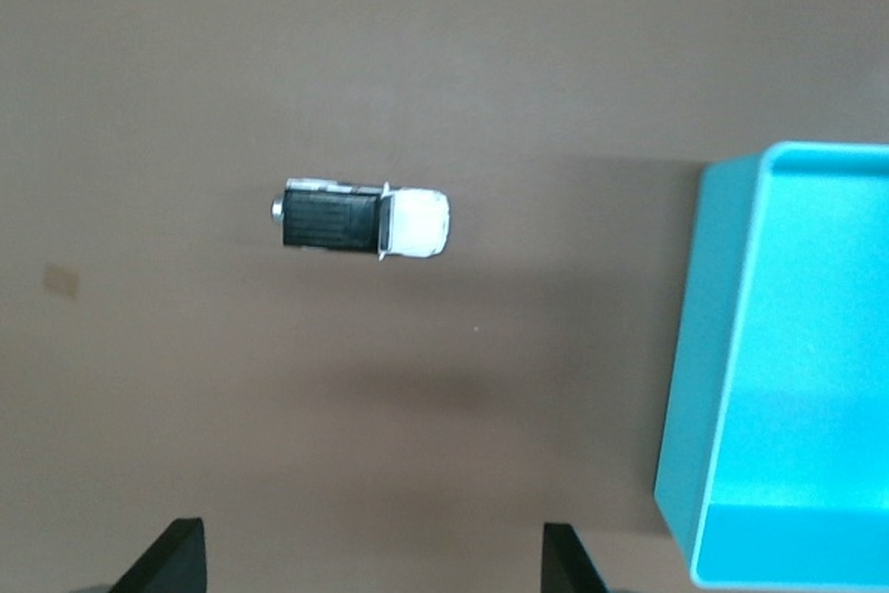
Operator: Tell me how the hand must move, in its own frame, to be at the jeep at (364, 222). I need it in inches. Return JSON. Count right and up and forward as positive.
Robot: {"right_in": -0.9, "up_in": 4.1, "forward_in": 10.1}
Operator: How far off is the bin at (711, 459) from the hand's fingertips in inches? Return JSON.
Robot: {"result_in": 12.9}
